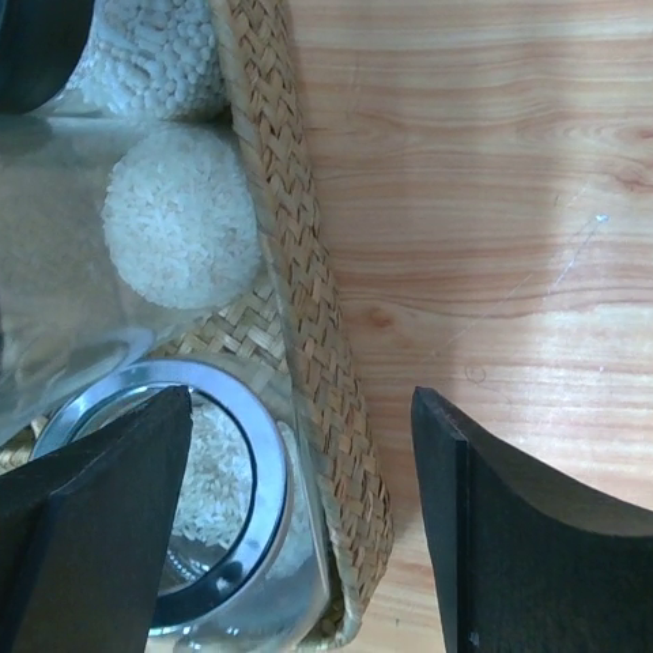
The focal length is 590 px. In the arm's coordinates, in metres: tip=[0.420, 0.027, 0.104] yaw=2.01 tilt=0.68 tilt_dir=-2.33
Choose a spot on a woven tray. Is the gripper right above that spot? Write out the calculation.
Woven tray: pixel (297, 320)
Where the gripper would land: (347, 347)
Offset right in the image ≈ -0.008 m
Offset up in the image ≈ 0.015 m
Image right, in the arm's axes = (cos(yaw), sin(yaw)) = (cos(2.01), sin(2.01)) = (-0.425, 0.905)
Image up, in the arm's axes = (-sin(yaw), cos(yaw)) = (-0.905, -0.425)
Move = offset right * image right + offset up * image up = -0.008 * (-0.425, 0.905) + 0.015 * (-0.905, -0.425) = (-0.010, -0.014) m
Goal = tip + move = (0.420, 0.027) + (-0.010, -0.014) = (0.410, 0.013) m
Length of the move = sqrt((-0.010)^2 + (-0.014)^2) = 0.017 m
Lined up (within 0.02 m)? 0.017 < 0.02, so yes
